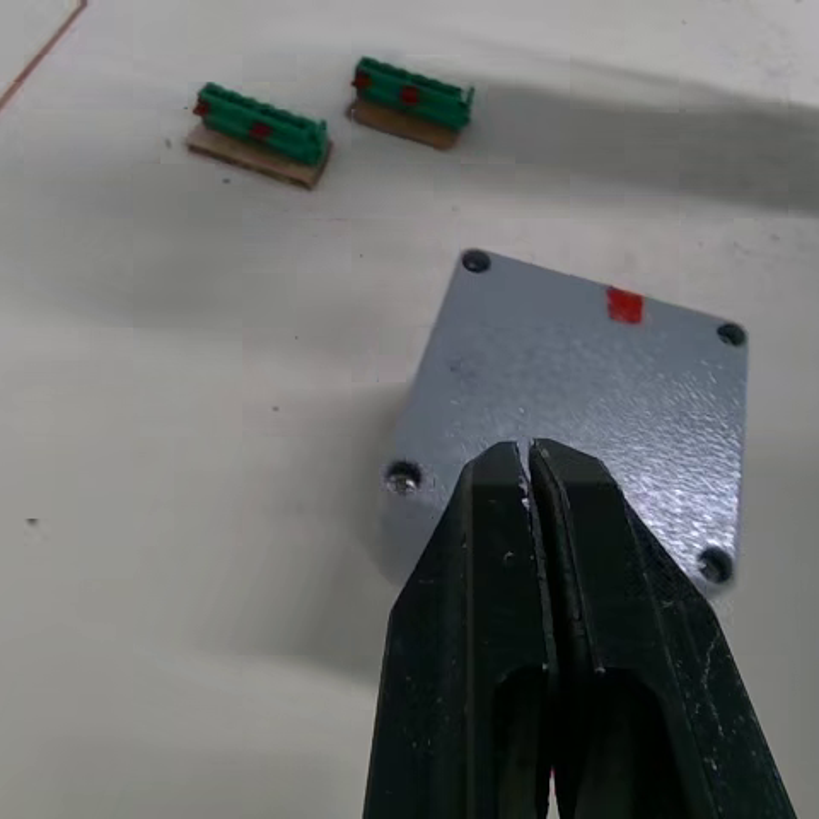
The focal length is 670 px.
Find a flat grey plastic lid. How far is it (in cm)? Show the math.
Position in the image: (598, 384)
Opposite edges: (408, 398), (742, 441)
Size in the image = sqrt((742 - 408)^2 + (441 - 398)^2) = 337 px
Physical size: about 7.6 cm
Distance = focal length * physical size / size in the image = 670 * 7.6 / 337 = 15.1 cm
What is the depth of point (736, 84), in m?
0.33
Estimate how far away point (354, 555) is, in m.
0.18
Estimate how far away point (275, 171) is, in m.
0.24
